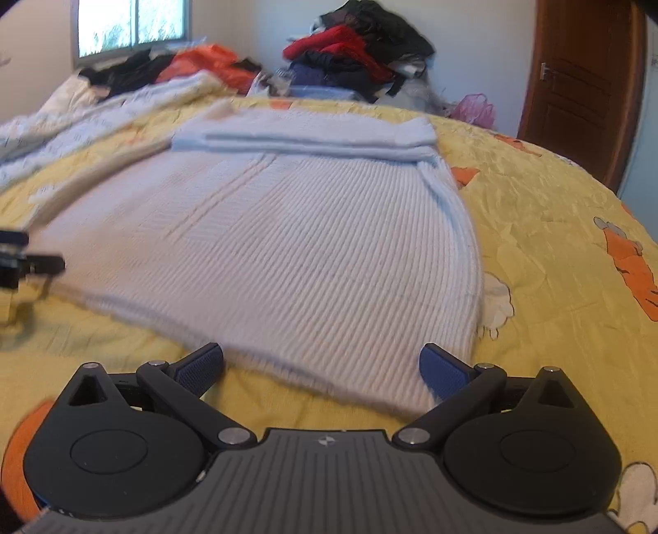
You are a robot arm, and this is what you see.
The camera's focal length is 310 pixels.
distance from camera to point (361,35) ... 148.6 cm
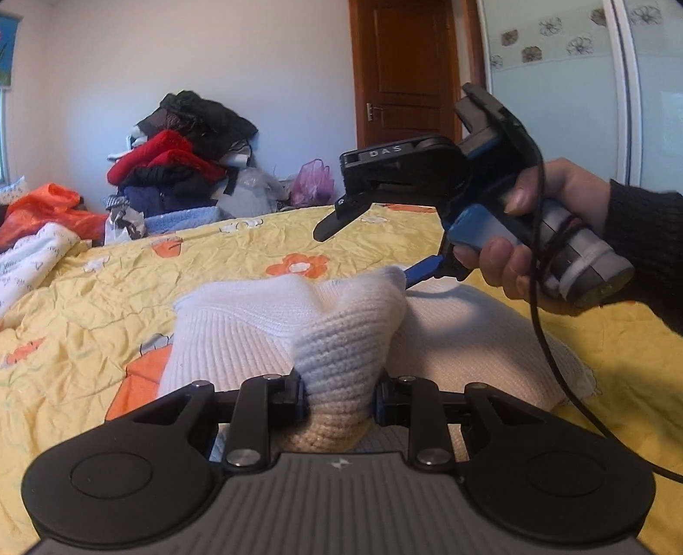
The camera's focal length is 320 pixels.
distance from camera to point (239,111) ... 206.9 cm
